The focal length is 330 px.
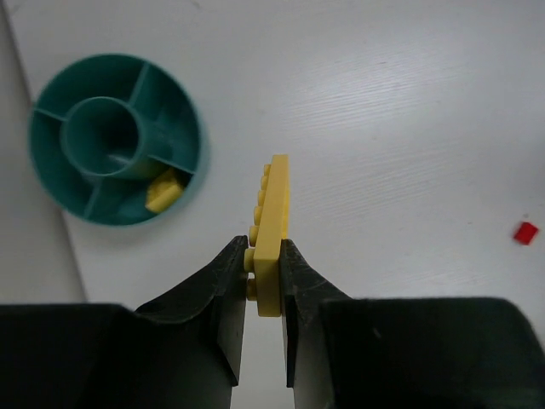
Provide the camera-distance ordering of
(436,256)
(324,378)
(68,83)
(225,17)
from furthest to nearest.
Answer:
1. (436,256)
2. (225,17)
3. (68,83)
4. (324,378)

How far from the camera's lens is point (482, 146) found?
39.5 centimetres

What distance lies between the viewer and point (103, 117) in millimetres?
294

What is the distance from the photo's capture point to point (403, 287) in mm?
399

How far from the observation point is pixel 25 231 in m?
0.375

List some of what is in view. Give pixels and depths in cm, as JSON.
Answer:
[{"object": "yellow plate", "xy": [273, 221], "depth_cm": 14.5}, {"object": "teal bowl", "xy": [111, 220], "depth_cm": 31.4}]

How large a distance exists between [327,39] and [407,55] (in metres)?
0.096

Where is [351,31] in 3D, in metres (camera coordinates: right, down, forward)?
(0.088, -0.205, 0.382)

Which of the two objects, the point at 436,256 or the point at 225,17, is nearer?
the point at 225,17

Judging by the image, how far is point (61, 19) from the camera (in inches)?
14.45

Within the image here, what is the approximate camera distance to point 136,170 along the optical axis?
0.940 feet

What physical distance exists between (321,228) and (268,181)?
22.4 centimetres

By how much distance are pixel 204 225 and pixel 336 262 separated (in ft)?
0.527

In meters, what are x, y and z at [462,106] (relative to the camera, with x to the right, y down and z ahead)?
(0.223, -0.121, 0.392)

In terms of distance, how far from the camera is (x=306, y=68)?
38.2cm

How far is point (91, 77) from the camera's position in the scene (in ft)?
0.990

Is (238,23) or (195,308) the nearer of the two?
(195,308)
